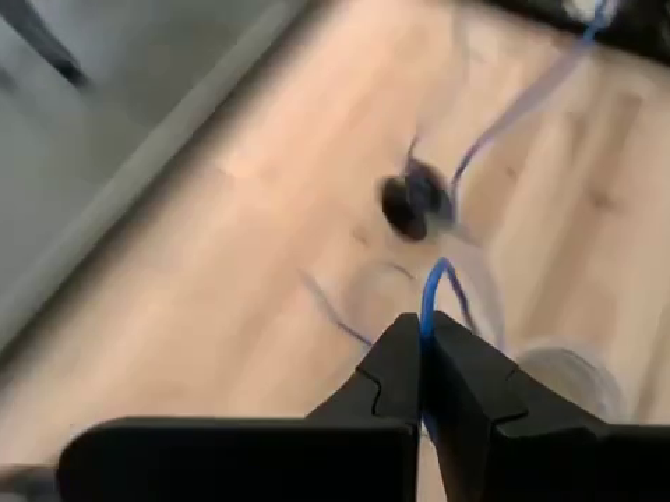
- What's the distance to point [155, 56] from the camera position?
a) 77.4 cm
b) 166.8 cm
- b) 166.8 cm
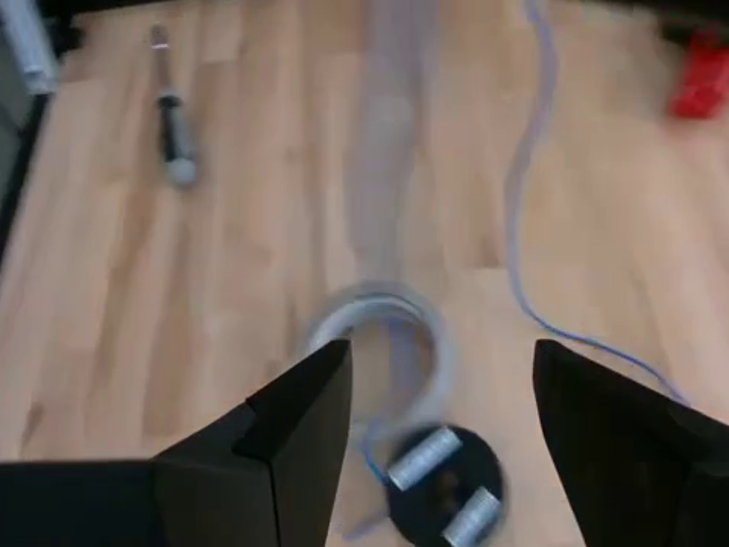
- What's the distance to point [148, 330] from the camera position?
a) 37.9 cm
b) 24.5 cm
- a) 37.9 cm
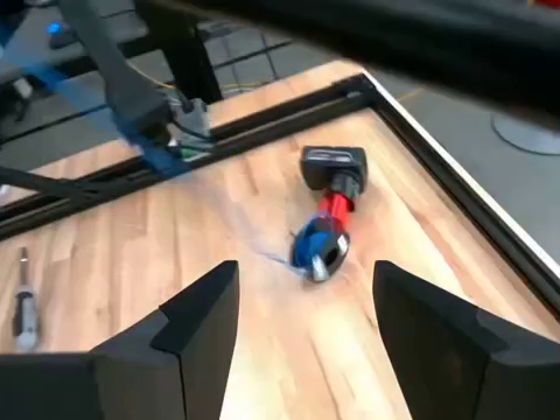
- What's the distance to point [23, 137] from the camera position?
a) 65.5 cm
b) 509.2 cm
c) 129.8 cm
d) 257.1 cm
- d) 257.1 cm
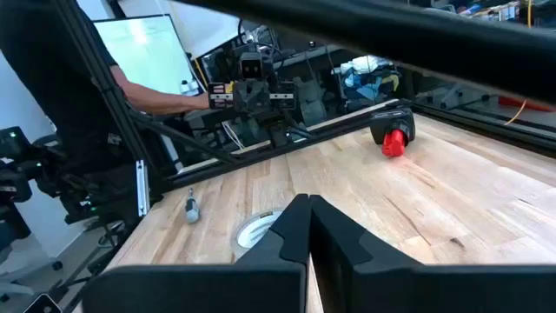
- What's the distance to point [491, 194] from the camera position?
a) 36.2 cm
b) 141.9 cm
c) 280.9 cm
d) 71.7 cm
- a) 36.2 cm
